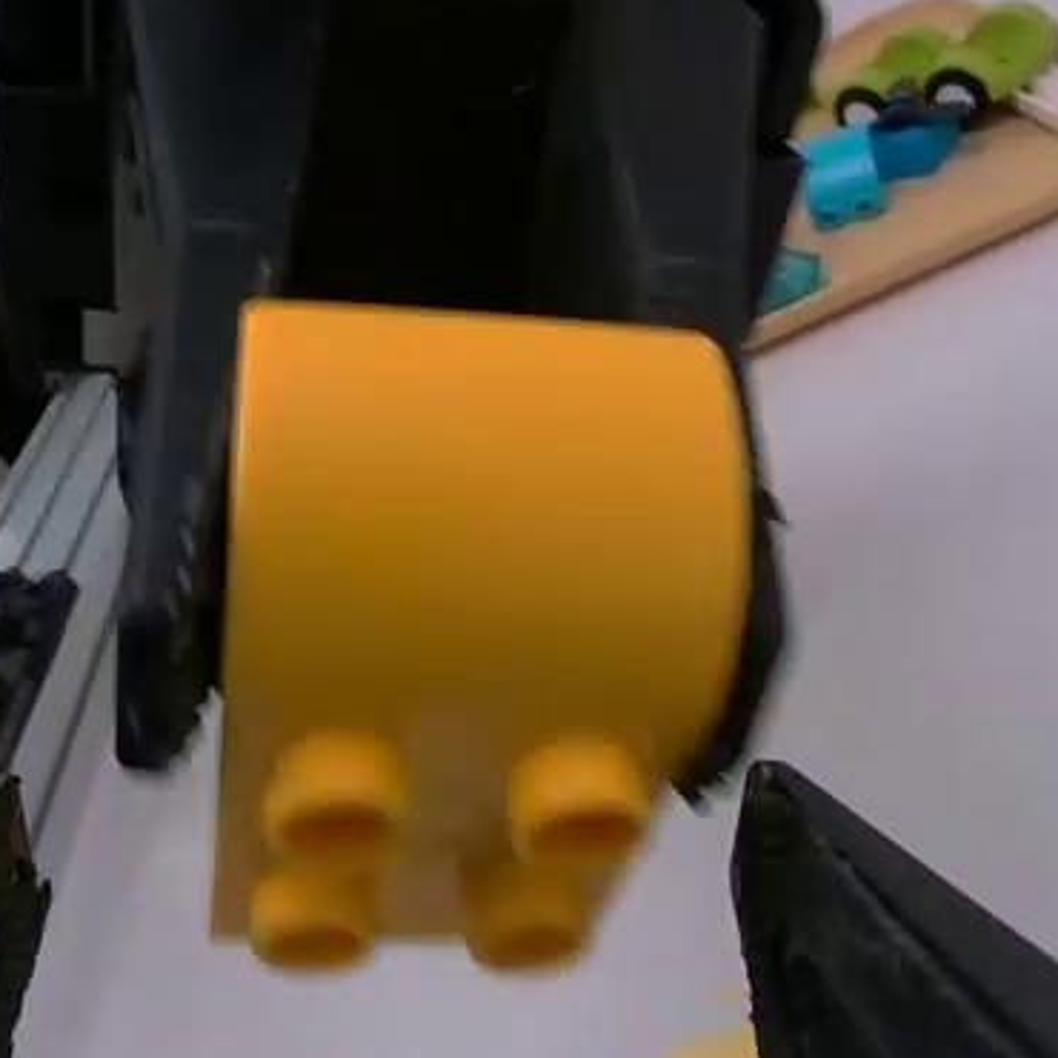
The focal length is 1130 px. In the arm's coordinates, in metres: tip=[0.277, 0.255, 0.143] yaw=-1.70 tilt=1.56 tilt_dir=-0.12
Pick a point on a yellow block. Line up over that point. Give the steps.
Yellow block: at (493, 513)
Where the gripper would land: (386, 830)
Gap right in the image: about 0.024 m
Gap up in the image: about -0.011 m, after correcting for the viewing angle (in raw pixels, the point is above the landing spot)
Image right, in the arm's axes = (cos(yaw), sin(yaw)) = (cos(-1.70), sin(-1.70)) = (-0.129, -0.992)
Image up, in the arm's axes = (-sin(yaw), cos(yaw)) = (0.992, -0.129)
Move = gap right * image right + gap up * image up = 0.024 * (-0.129, -0.992) + (-0.011) * (0.992, -0.129) = (-0.014, -0.022) m
Goal = tip + move = (0.277, 0.255) + (-0.014, -0.022) = (0.263, 0.233) m
Length of the move = sqrt((-0.014)^2 + (-0.022)^2) = 0.026 m
Lined up before moving (within 0.02 m)? 0.026 >= 0.02, so no
